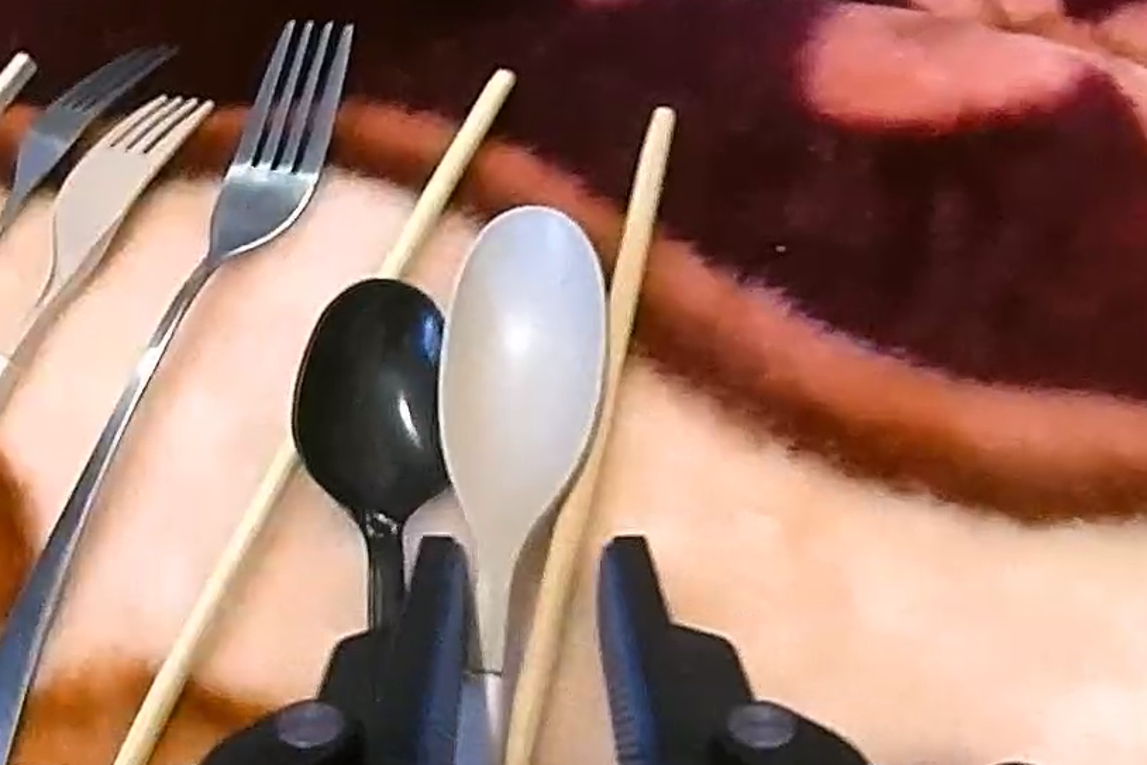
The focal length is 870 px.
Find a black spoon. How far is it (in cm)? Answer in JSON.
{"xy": [364, 412], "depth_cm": 14.0}
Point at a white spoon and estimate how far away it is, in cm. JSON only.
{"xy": [520, 379], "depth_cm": 13.8}
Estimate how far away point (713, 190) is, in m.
0.16
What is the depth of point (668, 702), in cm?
8.4
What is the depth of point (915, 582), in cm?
12.3
